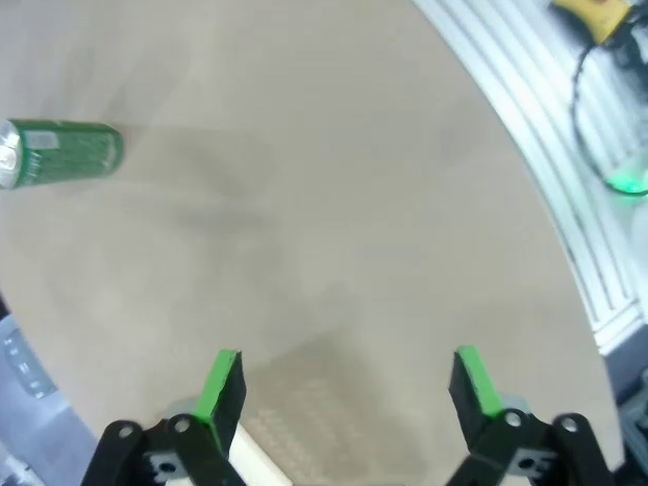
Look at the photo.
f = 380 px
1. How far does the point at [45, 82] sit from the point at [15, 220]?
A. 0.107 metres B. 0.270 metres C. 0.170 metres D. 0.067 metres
C
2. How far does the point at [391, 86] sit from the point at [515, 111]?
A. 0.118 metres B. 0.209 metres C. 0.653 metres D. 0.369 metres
B
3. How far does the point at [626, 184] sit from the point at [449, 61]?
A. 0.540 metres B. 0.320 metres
B
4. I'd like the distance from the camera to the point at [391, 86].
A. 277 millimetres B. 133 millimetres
A
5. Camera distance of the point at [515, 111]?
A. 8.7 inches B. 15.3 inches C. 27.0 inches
B
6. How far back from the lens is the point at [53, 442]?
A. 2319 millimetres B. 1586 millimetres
B
